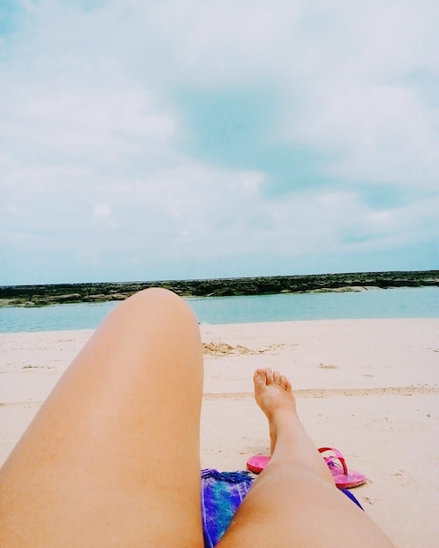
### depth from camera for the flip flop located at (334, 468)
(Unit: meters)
Approximately 1.274 m.

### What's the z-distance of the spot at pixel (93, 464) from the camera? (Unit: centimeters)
Approximately 71.5 cm.

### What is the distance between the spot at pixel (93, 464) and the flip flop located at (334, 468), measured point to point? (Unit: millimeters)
Approximately 711 mm.

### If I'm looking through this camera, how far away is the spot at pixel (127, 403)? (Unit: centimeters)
Approximately 76.1 cm.

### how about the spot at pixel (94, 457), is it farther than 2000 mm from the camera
No.

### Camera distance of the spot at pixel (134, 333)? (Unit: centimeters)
Approximately 82.9 cm.

